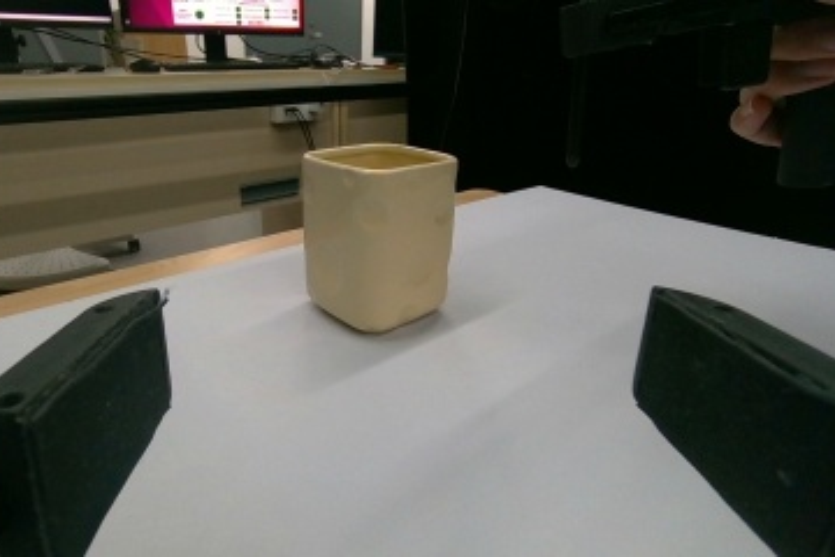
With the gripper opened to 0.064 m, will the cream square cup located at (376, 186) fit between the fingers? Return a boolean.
False
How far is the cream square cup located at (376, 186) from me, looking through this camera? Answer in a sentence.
The cream square cup located at (376, 186) is at a depth of 0.28 m.
